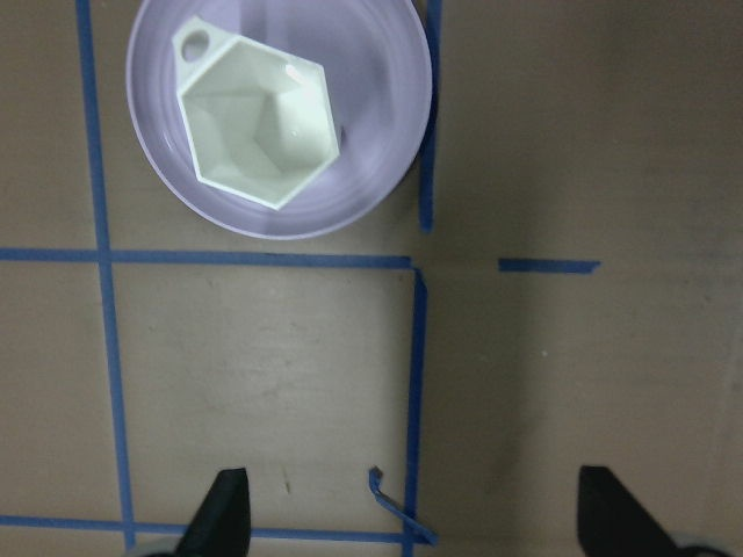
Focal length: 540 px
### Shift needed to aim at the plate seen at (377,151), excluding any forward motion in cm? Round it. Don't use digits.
One centimetre left; twelve centimetres up.

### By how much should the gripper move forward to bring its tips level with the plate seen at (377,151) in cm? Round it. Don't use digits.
Twenty-three centimetres.

